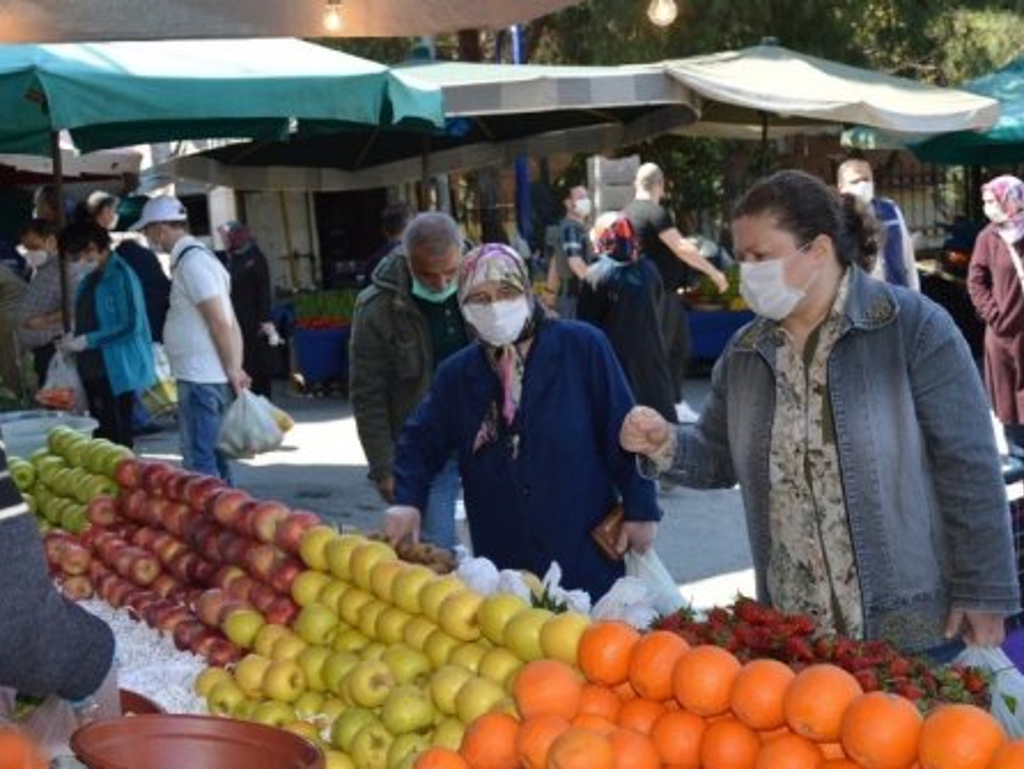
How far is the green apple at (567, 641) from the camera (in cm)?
316.2
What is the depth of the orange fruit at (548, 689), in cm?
302.3
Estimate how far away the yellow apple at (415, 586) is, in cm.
373.8
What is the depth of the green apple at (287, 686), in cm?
379.5
